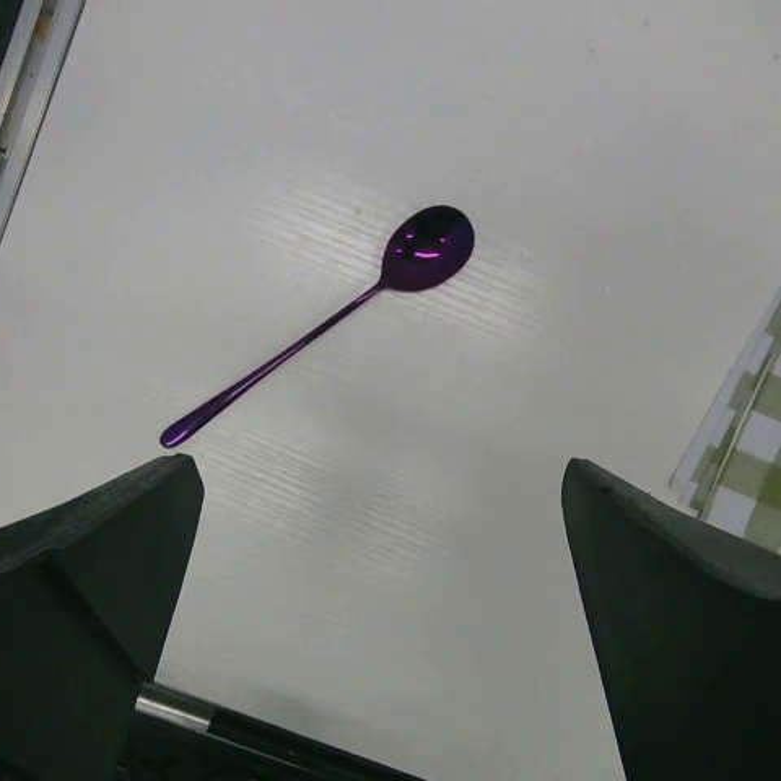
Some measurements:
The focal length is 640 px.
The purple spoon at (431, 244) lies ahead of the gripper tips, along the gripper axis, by 19.4cm.
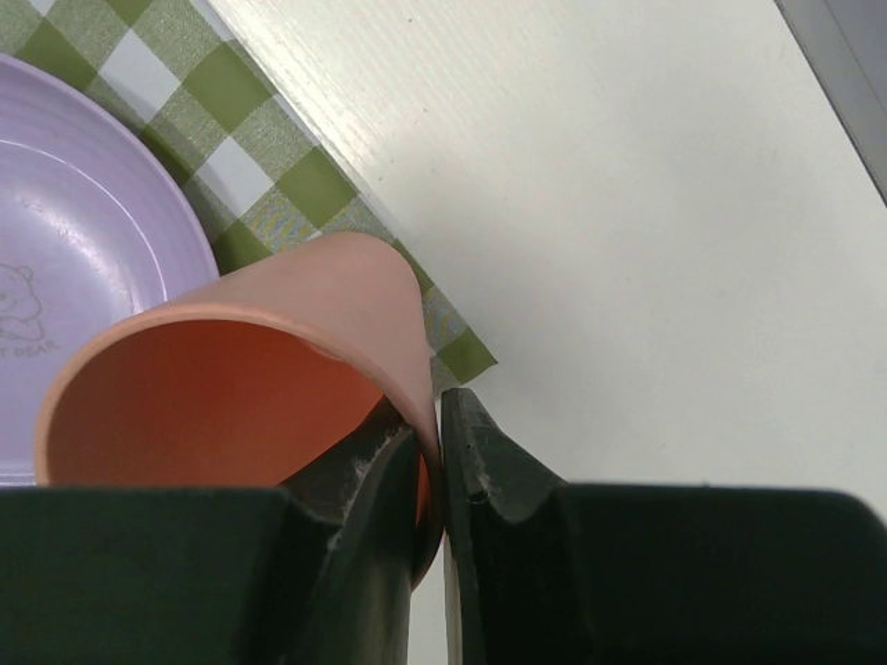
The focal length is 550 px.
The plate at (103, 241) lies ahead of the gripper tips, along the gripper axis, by 9.0cm.
